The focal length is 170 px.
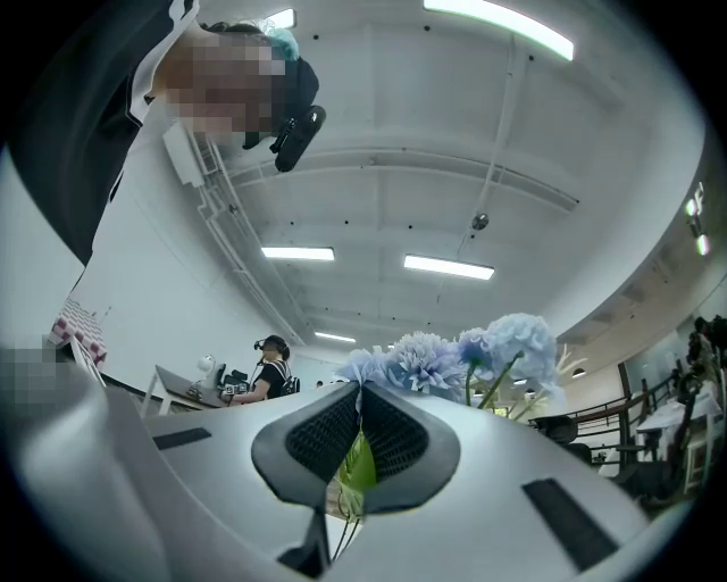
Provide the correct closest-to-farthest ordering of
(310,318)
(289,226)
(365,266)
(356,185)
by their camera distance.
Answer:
1. (356,185)
2. (289,226)
3. (365,266)
4. (310,318)

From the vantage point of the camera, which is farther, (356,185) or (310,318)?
(310,318)

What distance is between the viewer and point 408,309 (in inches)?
182.00

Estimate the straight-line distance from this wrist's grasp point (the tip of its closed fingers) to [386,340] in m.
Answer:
6.172

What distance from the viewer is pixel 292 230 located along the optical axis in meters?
3.136

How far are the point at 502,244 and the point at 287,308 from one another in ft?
18.218

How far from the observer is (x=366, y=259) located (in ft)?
11.406

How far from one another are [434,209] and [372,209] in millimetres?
968

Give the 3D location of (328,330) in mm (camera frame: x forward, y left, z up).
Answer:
(6297, 1261, -1247)

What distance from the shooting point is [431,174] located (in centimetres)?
191.2

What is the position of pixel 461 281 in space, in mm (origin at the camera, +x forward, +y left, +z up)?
(3351, -2111, 333)

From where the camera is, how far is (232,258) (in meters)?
2.798

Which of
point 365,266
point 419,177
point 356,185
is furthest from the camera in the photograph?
point 365,266

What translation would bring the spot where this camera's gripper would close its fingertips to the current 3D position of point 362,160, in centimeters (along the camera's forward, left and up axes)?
(172.1, -1.2, 176.5)

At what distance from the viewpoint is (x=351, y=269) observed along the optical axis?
12.461ft

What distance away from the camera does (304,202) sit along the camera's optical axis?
2623 millimetres

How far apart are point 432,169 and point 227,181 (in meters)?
2.685

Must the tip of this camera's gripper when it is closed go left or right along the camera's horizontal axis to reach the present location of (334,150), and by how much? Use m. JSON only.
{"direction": "left", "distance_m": 0.327}

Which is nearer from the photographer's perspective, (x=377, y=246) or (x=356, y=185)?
(x=356, y=185)

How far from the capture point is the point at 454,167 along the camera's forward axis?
1.631 metres

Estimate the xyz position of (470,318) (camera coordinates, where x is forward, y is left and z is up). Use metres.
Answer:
(4.277, -2.996, -0.605)

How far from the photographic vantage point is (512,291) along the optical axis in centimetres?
305.1

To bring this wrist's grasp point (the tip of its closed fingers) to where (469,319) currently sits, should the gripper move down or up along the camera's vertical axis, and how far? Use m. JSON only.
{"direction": "down", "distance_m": 0.588}

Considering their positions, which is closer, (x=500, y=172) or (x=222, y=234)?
(x=500, y=172)

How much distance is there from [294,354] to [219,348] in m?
3.043

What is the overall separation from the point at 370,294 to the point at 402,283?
3.115 feet

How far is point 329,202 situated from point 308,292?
2963mm
